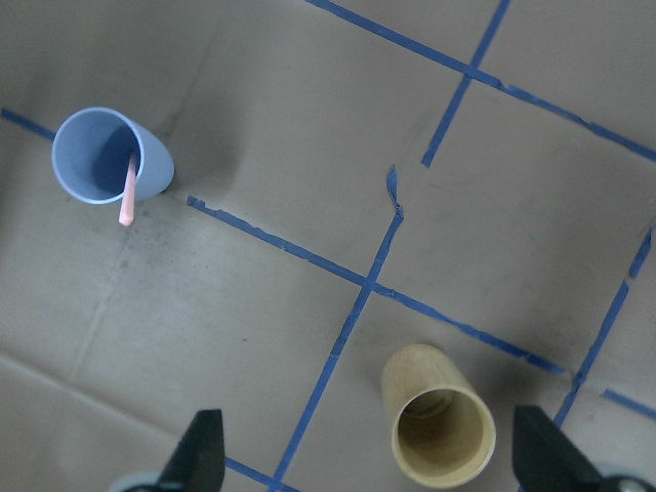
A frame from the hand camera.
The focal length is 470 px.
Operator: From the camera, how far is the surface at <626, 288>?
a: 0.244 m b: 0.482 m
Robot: b
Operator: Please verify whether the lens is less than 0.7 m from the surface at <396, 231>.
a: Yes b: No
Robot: a
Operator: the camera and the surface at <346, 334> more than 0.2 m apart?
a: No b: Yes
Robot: b
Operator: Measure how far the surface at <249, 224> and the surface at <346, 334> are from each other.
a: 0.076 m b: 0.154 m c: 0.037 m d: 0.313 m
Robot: b
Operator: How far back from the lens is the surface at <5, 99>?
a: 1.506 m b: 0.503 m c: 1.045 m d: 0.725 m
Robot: b
